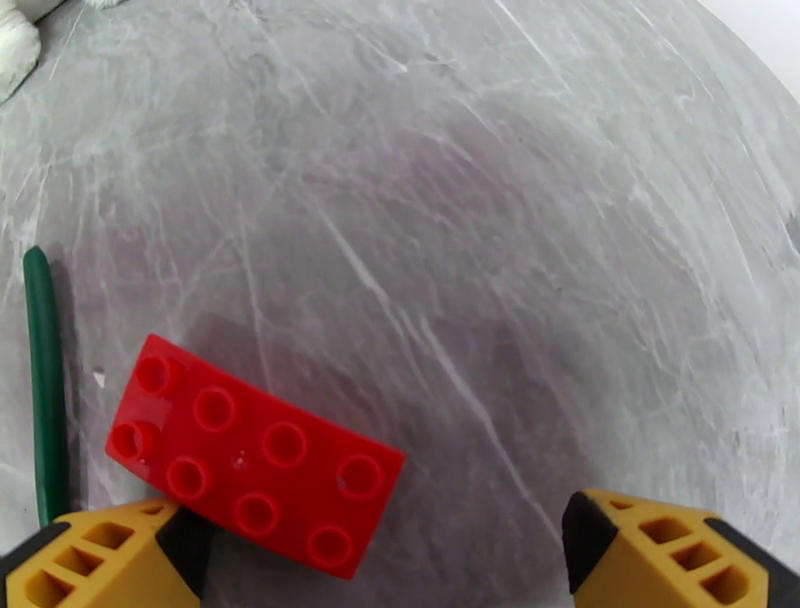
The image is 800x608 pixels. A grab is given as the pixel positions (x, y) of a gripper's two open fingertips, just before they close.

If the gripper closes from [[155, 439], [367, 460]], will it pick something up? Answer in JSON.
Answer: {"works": false, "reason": "too_narrow"}

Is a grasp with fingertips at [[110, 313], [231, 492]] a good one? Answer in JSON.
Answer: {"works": false, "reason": "finger_hits_object"}

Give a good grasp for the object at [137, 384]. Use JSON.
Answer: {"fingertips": [[219, 544], [297, 351]]}

